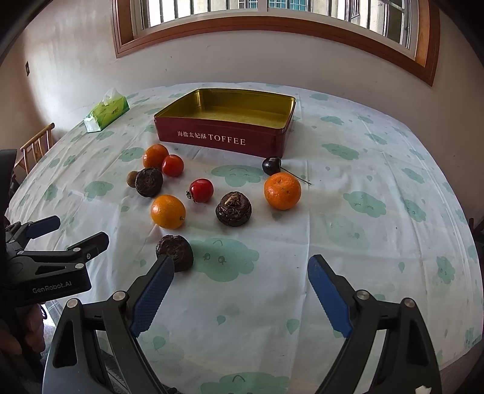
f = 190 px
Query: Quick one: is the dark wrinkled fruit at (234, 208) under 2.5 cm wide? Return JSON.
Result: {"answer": false}
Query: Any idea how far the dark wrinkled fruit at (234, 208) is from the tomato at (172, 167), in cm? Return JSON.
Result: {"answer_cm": 11.2}
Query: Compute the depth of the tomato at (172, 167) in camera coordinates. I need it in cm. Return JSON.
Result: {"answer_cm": 23.5}
